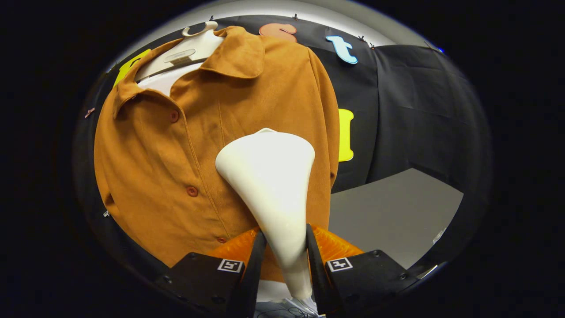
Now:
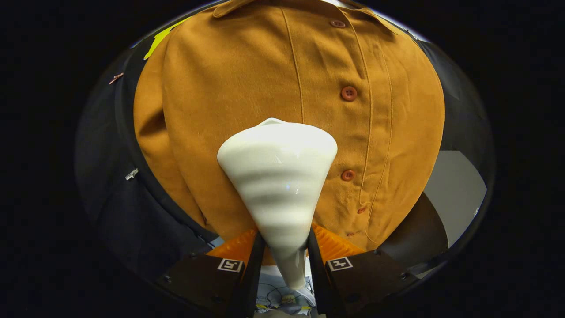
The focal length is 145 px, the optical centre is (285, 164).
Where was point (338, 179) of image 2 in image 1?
hidden
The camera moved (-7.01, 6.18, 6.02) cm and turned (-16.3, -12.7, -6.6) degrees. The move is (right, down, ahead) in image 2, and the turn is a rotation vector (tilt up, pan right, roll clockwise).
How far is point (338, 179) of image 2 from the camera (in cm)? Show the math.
Match in image 1: hidden, so can't triangulate
Estimated depth: about 14.5 cm
